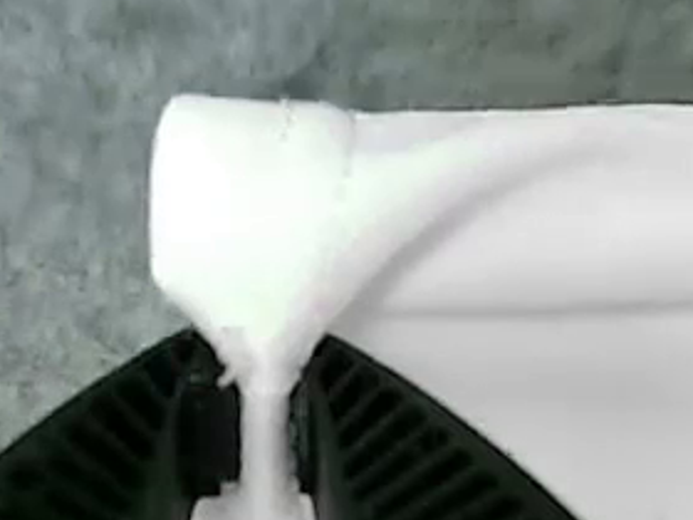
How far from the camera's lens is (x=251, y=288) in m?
0.140

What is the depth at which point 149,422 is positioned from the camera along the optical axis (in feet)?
0.379

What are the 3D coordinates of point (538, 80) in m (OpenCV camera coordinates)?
(0.026, -0.024, 0.152)

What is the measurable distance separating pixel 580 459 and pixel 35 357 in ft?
0.259

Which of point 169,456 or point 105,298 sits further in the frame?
point 105,298

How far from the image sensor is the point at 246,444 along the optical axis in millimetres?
135

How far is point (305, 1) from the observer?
0.480 feet

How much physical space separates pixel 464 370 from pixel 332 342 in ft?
0.111

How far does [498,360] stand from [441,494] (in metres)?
0.058

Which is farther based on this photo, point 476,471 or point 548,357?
point 548,357

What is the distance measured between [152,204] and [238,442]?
34 millimetres

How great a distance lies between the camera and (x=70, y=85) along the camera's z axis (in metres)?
0.148

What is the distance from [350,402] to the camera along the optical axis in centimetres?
12.3

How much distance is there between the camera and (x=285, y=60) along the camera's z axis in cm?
14.9

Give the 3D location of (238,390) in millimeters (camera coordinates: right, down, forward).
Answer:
(-12, 15, 132)

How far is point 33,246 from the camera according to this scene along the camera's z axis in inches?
6.12

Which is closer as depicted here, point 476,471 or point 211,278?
point 476,471

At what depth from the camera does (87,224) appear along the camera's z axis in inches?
6.10

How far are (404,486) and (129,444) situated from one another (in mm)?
27

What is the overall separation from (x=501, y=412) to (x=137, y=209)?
0.192 ft

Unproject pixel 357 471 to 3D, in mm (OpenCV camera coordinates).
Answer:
(1, 20, 110)
